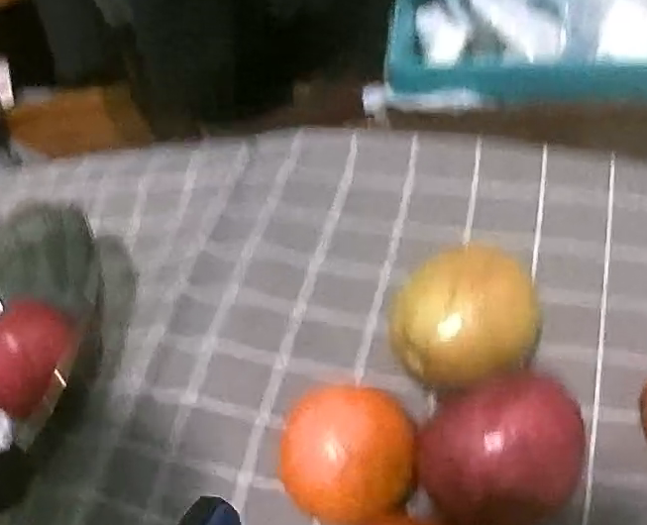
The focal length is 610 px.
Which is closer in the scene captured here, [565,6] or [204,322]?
[204,322]

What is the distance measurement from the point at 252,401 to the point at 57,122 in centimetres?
87.6

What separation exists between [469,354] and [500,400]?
0.106ft

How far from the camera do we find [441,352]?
0.818 ft

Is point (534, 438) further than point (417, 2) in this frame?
No

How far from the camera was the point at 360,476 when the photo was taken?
0.743ft

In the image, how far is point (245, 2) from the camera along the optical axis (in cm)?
69.1

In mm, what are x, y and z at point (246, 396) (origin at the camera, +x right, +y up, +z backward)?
(-41, -68, -309)

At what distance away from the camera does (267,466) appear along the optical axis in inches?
11.29

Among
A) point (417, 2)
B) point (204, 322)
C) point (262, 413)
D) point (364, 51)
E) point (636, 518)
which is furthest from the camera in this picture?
point (364, 51)

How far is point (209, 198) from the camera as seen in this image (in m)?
0.408

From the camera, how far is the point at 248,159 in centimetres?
41.8

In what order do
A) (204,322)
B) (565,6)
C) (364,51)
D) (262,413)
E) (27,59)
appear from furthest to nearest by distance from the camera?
1. (27,59)
2. (364,51)
3. (565,6)
4. (204,322)
5. (262,413)

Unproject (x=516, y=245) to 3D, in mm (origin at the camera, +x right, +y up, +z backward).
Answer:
(109, 11, -335)

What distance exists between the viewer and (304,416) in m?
0.244

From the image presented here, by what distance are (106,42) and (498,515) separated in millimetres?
720

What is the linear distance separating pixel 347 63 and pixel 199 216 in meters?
0.616

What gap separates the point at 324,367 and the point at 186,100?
769 mm

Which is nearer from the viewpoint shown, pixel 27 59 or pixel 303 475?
pixel 303 475

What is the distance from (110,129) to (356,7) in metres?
0.500

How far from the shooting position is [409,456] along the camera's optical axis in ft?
0.781

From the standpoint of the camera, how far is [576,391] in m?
0.279

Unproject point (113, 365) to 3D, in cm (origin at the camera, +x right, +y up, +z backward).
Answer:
(-12.6, -5.6, -34.3)
